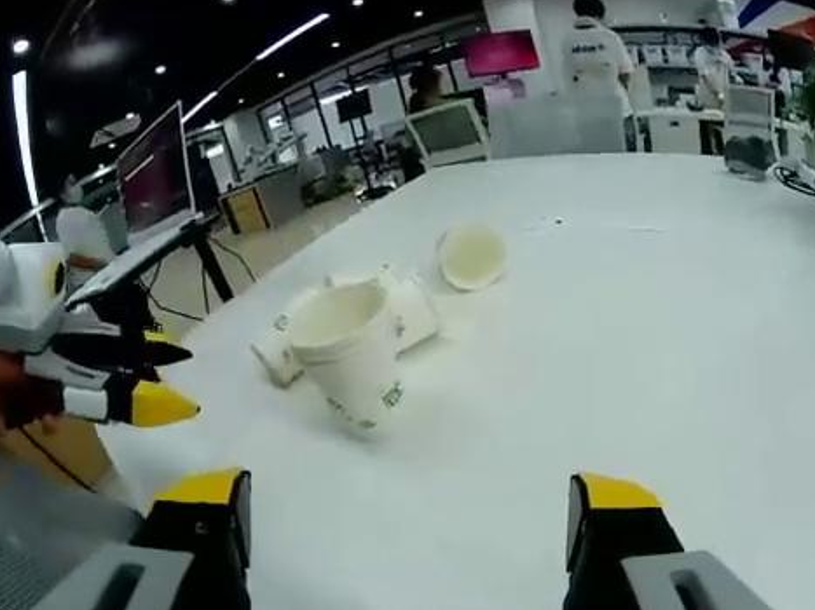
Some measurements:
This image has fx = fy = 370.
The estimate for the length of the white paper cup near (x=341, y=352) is 4.1 in.
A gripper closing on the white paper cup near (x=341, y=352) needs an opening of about 2.3 in.
